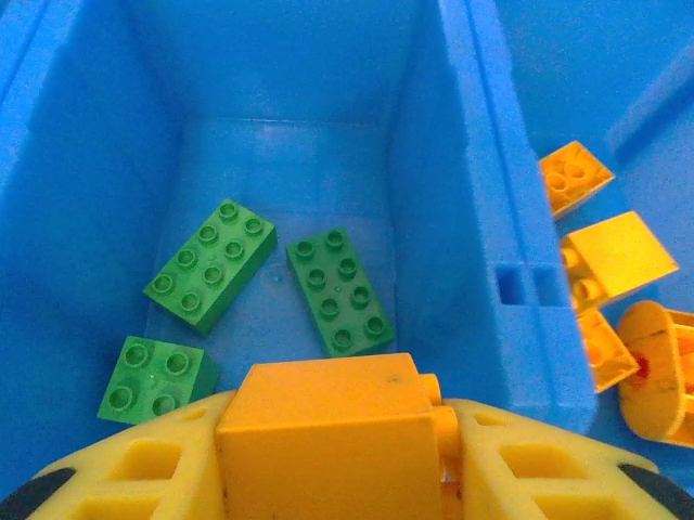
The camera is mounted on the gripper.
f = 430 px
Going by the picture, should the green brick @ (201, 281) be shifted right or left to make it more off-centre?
Left.
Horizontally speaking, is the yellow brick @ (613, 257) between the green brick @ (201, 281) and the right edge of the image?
Yes.
